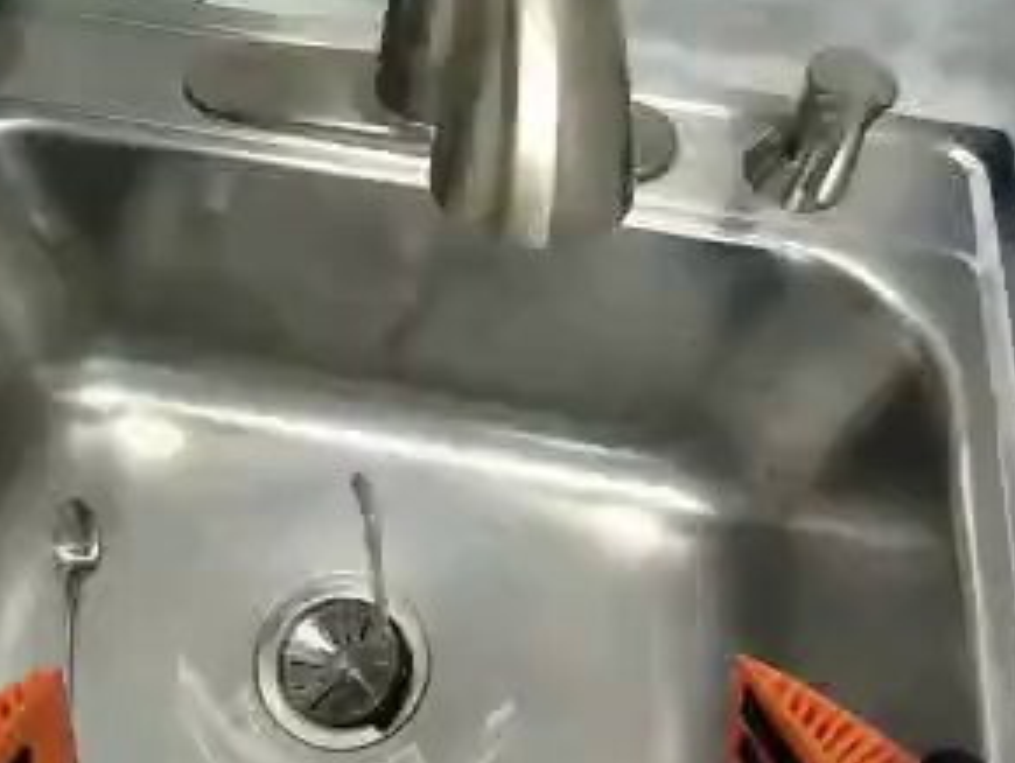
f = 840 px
Query: Report the vector from the camera to the brushed-metal faucet as three numbers in m, with axes x right, y down, z forward.
Result: (0.025, -0.103, 0.200)
Query: With the camera at the origin and axes x right, y down, z forward, what are the coordinates of the round drain in m?
Result: (-0.033, 0.119, 0.548)
